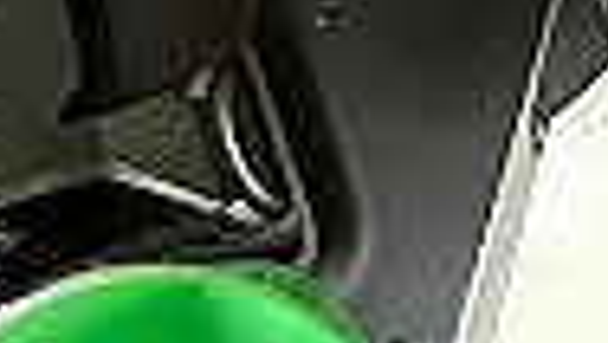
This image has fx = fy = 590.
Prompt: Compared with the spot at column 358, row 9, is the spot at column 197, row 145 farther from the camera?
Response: nope

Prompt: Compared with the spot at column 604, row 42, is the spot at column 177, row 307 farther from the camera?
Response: nope

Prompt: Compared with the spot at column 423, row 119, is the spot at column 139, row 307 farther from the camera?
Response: nope

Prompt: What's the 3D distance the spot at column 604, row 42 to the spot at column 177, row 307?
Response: about 0.395 meters

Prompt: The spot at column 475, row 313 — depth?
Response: about 0.415 meters

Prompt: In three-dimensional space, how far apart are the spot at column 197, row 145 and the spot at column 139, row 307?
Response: about 0.221 meters

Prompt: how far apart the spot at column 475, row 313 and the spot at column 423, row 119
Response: about 0.139 meters

